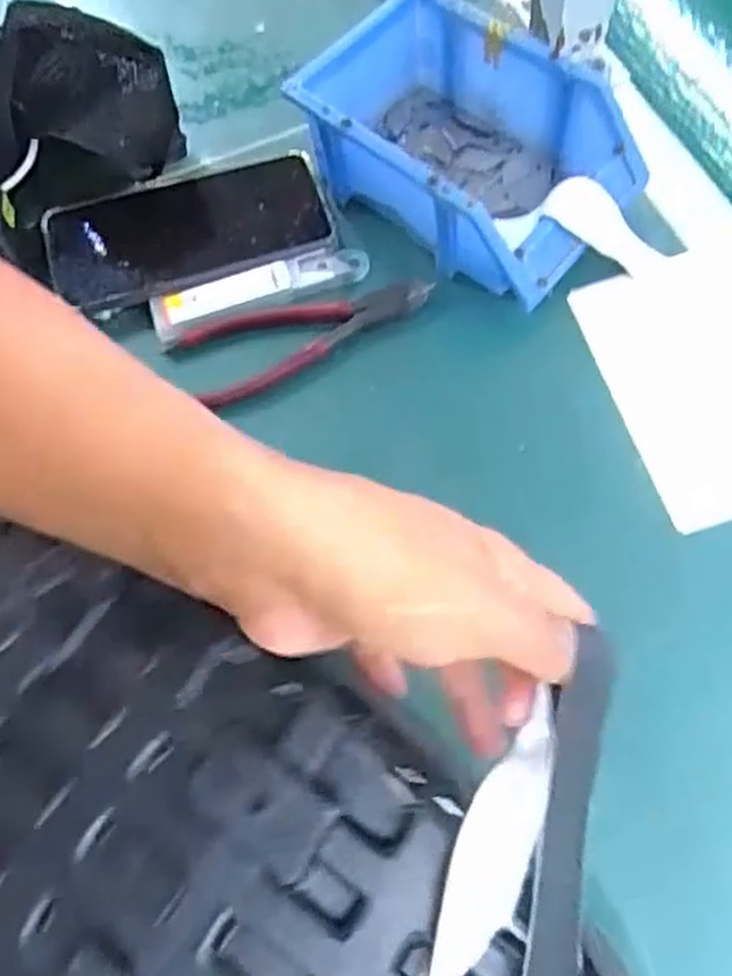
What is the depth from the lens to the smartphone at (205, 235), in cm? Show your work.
Edges: (48, 270), (322, 197)
Actual size across the view ~ 17.0 cm
Apparent size = sqrt((322 - 48)**2 + (270 - 197)**2) = 284 px
Focal length ~ 830 px
Distance = focal length * actual size / apparent size = 830 * 17.0 / 284 = 49.7 cm
